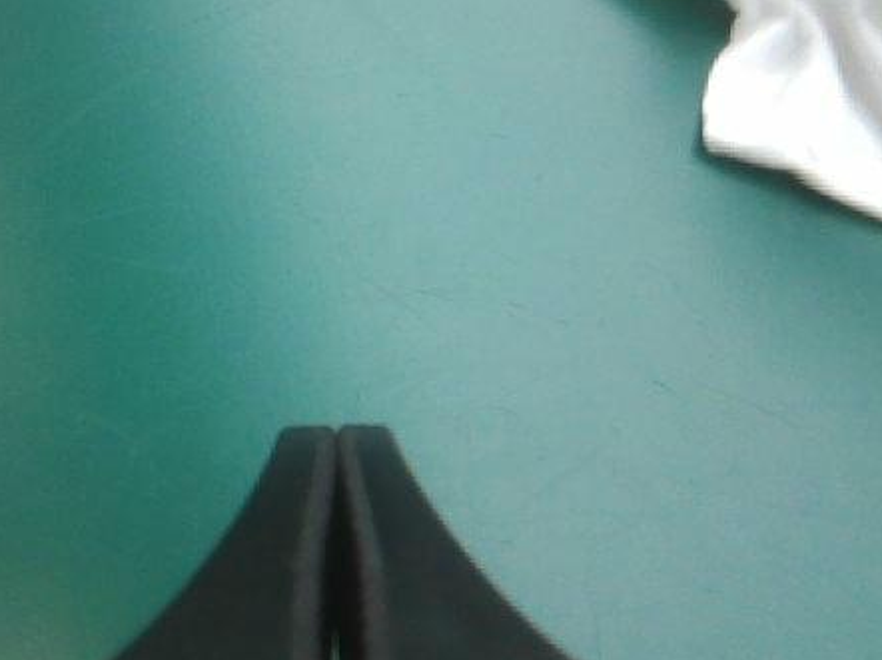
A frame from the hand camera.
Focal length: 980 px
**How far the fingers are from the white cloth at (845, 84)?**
37.1cm

